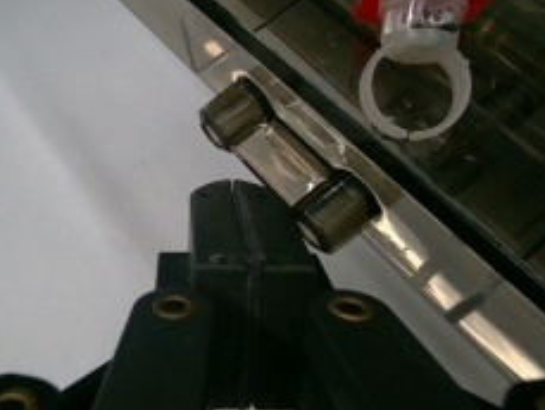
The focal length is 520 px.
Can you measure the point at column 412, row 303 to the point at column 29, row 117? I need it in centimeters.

15.9 centimetres.

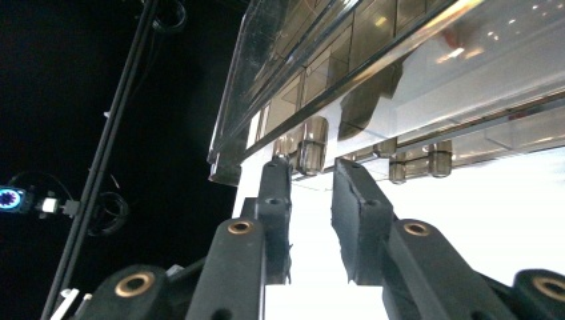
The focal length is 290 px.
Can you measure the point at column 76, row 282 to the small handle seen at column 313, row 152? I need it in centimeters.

120.5 centimetres.

